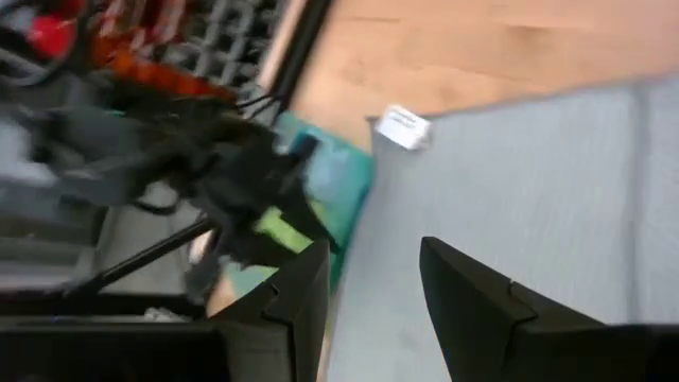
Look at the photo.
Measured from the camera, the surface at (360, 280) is 39 centimeters away.
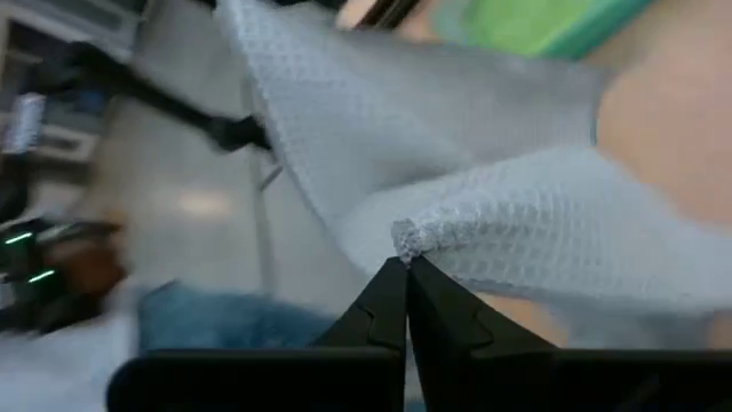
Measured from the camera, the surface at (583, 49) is 40 centimeters away.
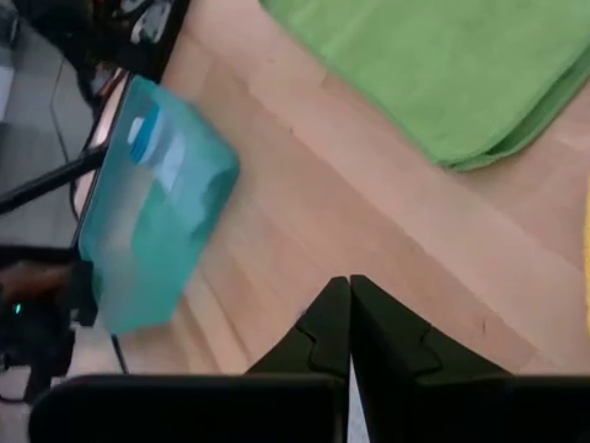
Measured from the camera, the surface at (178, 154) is 45 centimeters away.
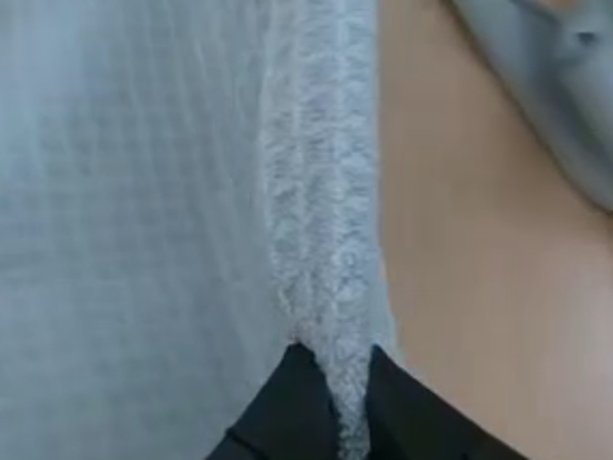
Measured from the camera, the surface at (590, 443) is 20 centimeters away.
